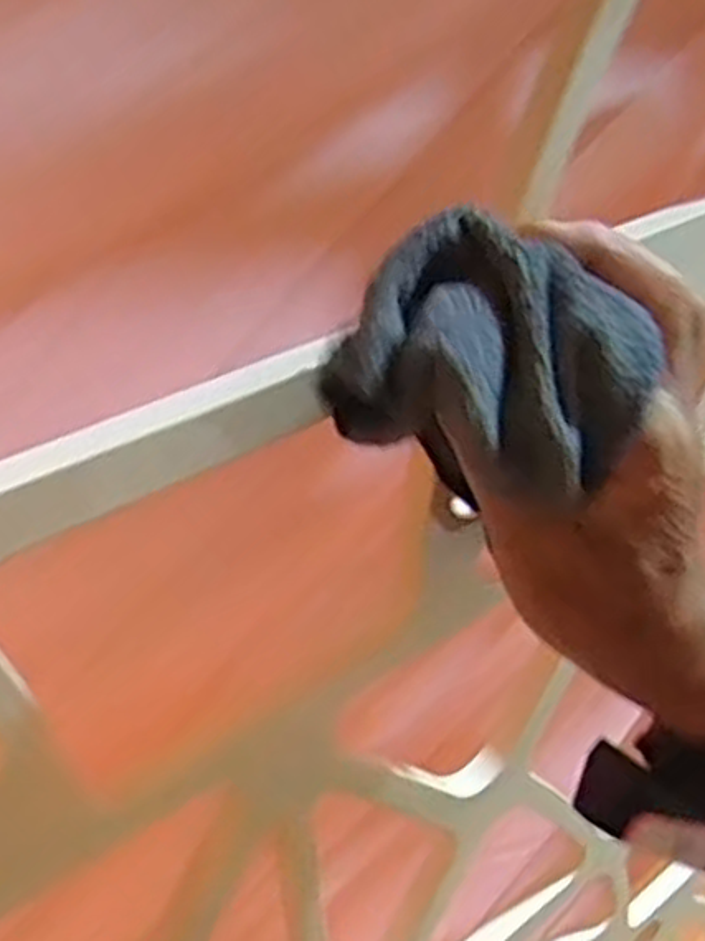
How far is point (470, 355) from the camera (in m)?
0.271
